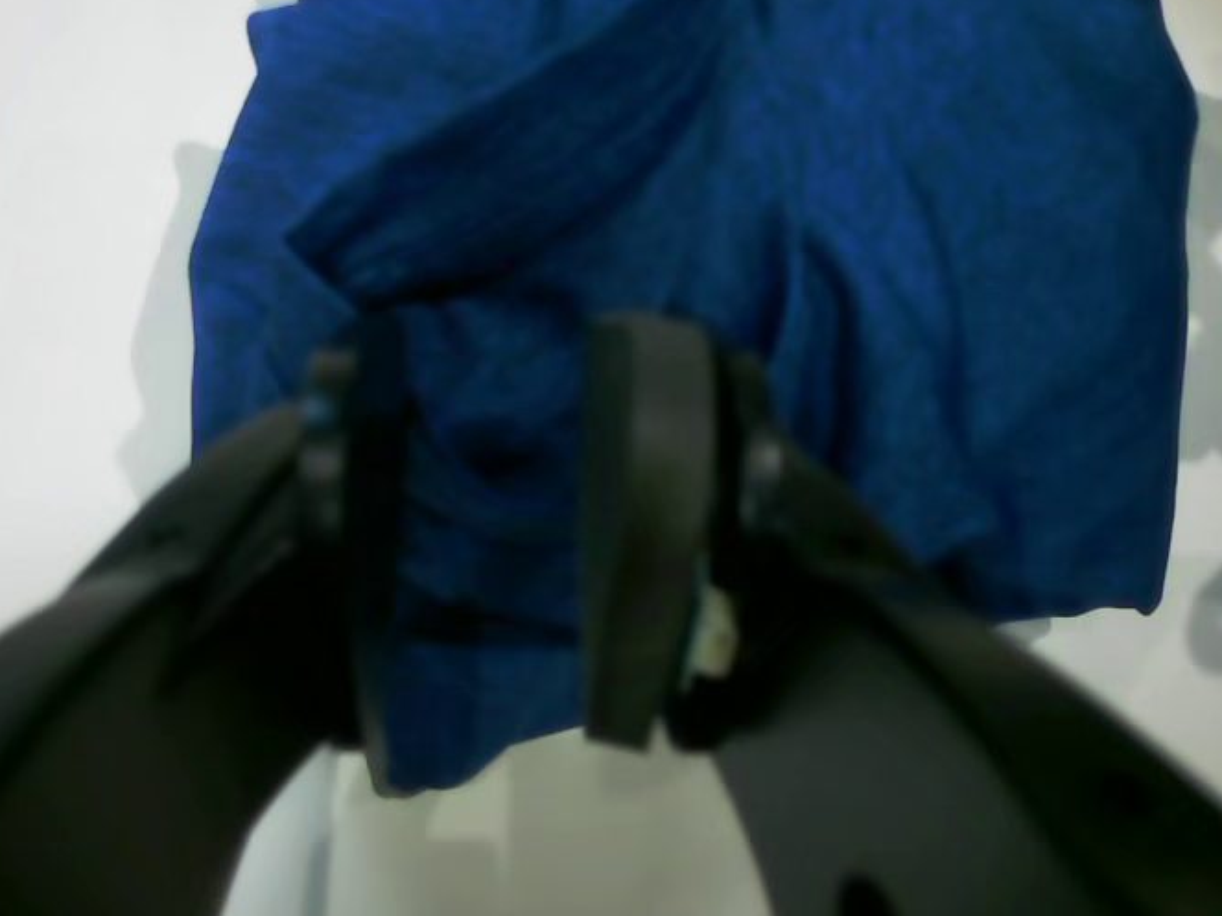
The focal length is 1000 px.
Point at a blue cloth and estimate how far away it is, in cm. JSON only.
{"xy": [730, 72], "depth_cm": 15.1}
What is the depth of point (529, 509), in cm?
14.5
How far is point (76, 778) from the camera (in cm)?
6.4
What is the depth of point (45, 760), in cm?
6.1
